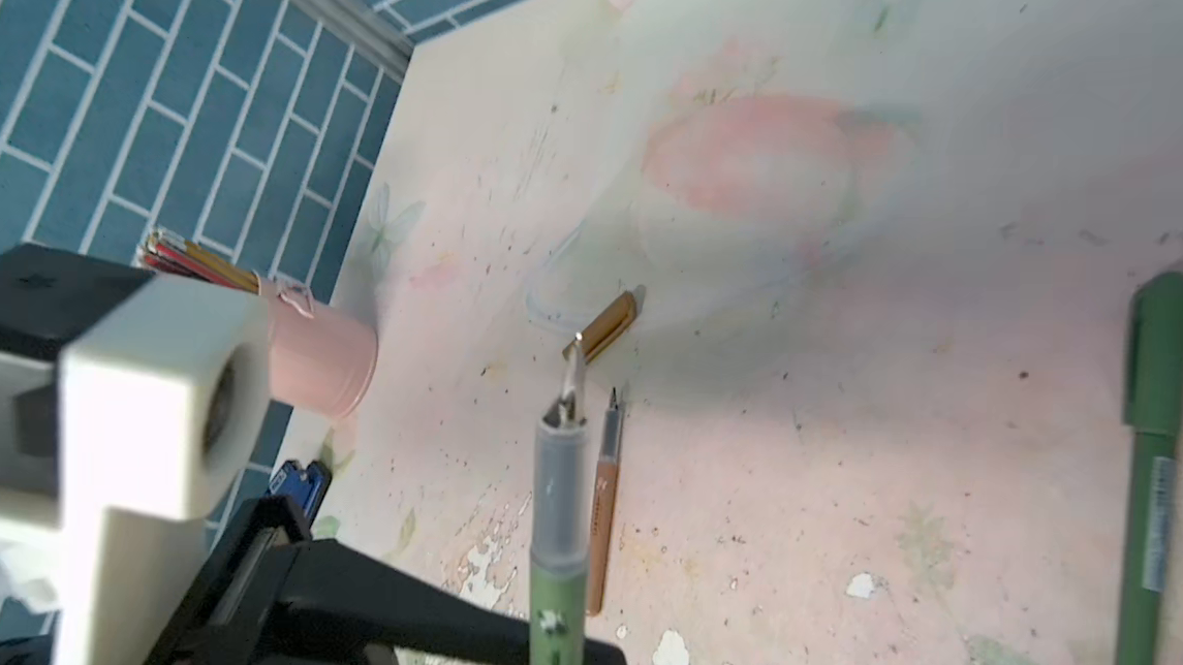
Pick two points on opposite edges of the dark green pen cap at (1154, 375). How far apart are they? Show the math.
True size ≈ 5.6 cm
Edge pixels: (1149, 432), (1164, 272)
Size in pixels = √((1164 − 1149)² + (432 − 272)²) = 161 px
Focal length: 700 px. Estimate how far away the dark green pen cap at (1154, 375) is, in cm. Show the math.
Depth = focal length × true size ÷ size in pixels = 700 × 5.6 ÷ 161 = 24.3 cm
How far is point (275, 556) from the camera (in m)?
0.15
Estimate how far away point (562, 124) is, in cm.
54.6
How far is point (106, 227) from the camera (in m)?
0.63
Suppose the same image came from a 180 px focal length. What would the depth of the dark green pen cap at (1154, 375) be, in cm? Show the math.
Depth = focal length × true size ÷ size in pixels = 180 × 5.6 ÷ 161 = 6.3 cm
